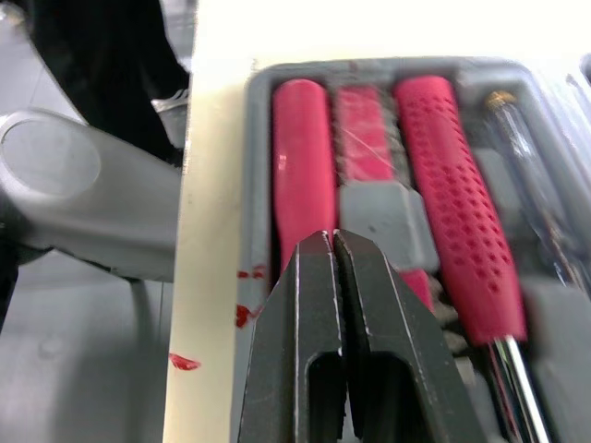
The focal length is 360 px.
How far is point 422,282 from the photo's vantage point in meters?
0.105

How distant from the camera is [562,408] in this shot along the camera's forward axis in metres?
0.092

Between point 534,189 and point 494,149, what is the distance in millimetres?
21

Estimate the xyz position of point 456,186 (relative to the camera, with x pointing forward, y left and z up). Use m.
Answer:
(0.118, -0.053, 0.011)

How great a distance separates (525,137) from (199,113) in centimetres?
13.7

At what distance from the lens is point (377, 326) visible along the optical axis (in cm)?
6.0

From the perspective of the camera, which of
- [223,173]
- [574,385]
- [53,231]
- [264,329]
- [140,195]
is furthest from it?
[140,195]

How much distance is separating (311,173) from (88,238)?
202 mm

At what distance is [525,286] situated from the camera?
108mm

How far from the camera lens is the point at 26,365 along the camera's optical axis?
83.4 cm

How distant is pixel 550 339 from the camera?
0.100 metres

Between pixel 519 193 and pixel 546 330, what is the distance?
0.048 metres

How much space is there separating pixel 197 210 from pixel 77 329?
898mm

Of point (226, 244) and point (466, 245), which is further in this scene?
point (226, 244)

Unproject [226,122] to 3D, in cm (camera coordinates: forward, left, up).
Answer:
(16.4, 3.1, 4.4)

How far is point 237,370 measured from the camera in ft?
0.320

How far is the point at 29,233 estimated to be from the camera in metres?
0.235

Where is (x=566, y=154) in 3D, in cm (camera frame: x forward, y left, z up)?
(12.4, -9.5, 2.2)

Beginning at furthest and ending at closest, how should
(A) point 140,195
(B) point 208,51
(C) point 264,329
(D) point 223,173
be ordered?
(A) point 140,195
(B) point 208,51
(D) point 223,173
(C) point 264,329

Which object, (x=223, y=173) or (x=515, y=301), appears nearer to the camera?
(x=515, y=301)

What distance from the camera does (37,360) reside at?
32.94 inches

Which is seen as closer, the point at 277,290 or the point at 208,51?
the point at 277,290

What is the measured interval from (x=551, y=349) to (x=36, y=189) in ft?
0.889
